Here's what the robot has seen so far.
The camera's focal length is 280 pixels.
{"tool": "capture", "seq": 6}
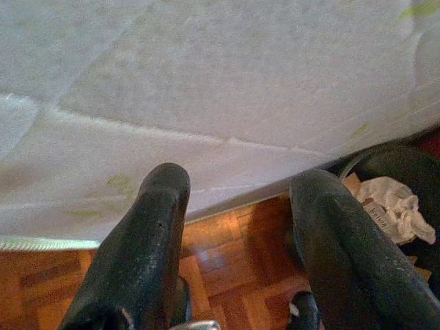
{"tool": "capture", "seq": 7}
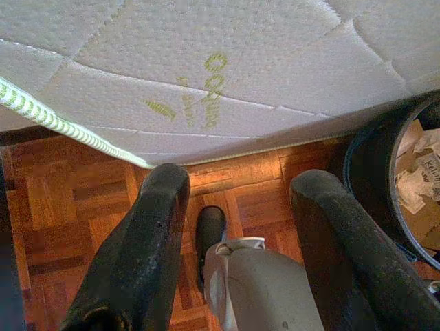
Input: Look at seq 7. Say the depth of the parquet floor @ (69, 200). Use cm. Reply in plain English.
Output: Relative to the camera, the parquet floor @ (69, 200) sits at a depth of 63.7 cm.
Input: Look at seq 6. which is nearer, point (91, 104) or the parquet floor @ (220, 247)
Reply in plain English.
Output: In the depth comparison of point (91, 104) and the parquet floor @ (220, 247), the closer one is point (91, 104).
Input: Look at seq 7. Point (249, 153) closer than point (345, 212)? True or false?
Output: False
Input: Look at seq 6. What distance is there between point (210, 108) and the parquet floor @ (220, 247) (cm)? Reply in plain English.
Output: A straight line from point (210, 108) to the parquet floor @ (220, 247) would be 58.0 cm long.
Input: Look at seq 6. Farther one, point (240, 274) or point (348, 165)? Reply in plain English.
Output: Depth comparison of point (240, 274) and point (348, 165): the farther is point (240, 274).
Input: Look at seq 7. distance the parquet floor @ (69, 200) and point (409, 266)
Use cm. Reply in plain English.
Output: Point (409, 266) lies at a distance from the parquet floor @ (69, 200) of about 69.8 cm.
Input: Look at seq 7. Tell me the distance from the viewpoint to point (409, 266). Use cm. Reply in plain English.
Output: From the look of it, point (409, 266) is 6.0 cm from the camera.
